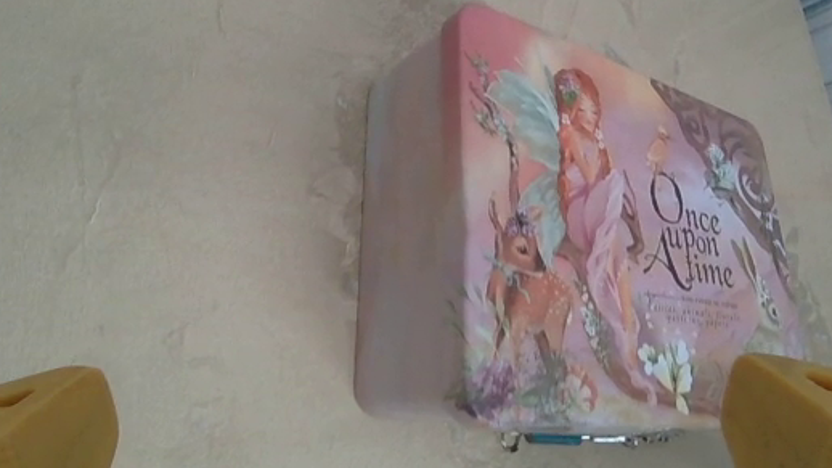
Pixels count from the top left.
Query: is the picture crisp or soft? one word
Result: soft
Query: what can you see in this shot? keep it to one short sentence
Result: there's a pink illustrated box on a pale surface, with yellow gripper fingers at the edges.
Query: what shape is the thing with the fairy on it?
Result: a rectangular box with rounded corners
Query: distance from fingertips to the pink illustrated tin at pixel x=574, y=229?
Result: 19.5 cm
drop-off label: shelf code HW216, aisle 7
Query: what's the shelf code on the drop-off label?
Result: it's HW216
